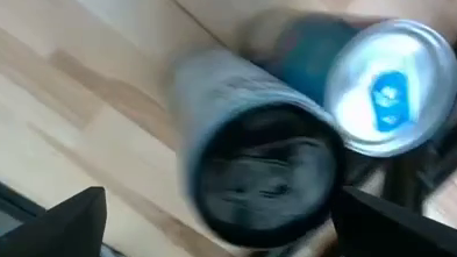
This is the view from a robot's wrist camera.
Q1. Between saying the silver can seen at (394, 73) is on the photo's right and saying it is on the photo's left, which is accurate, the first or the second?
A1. The first

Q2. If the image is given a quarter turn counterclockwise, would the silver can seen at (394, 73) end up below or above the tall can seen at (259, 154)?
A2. Above

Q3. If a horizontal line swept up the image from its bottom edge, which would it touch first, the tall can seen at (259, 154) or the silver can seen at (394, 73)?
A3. The tall can

